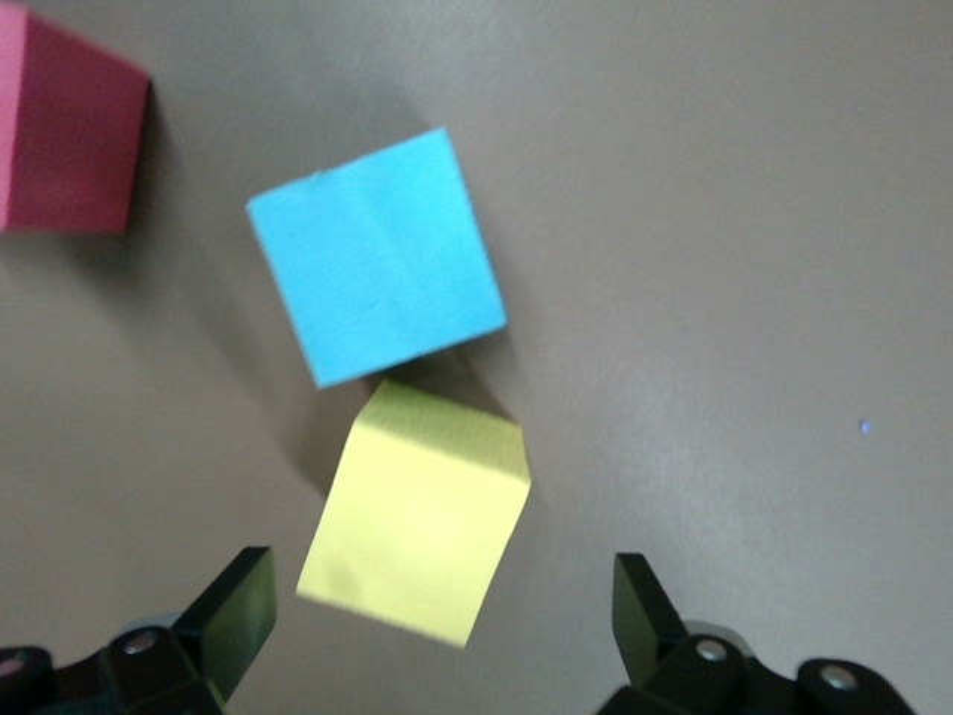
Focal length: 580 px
**Question:** In a horizontally flipped copy of this photo, which side would the pink block near (70, 97) be on compared with the yellow block near (432, 483), right or left?
**Answer:** right

**Question:** If the photo is cropped starting at the upper edge, would the pink block near (70, 97) be removed before the yellow block near (432, 483)?
**Answer:** yes

**Question:** After turning the printed photo 360 degrees, which side of the yellow block near (432, 483) is the pink block near (70, 97) on, right or left?
**Answer:** left

